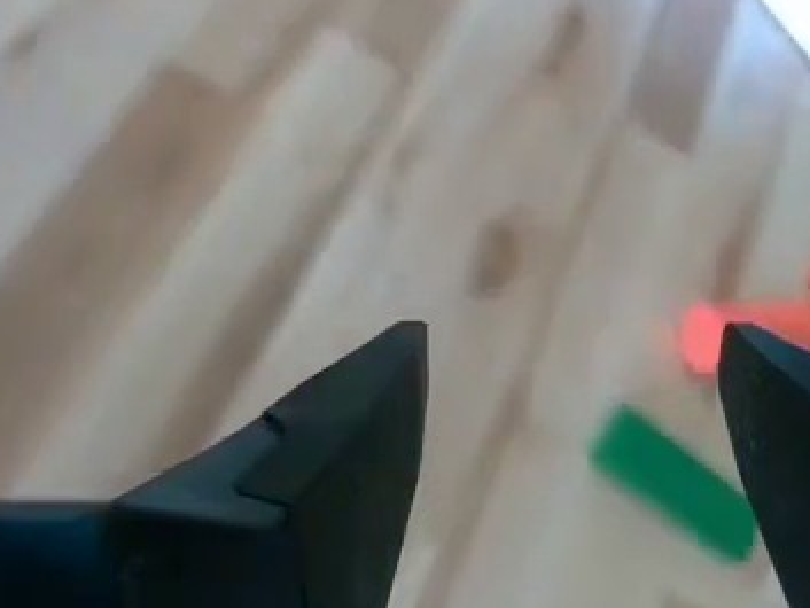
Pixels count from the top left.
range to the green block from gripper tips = 20.5 centimeters
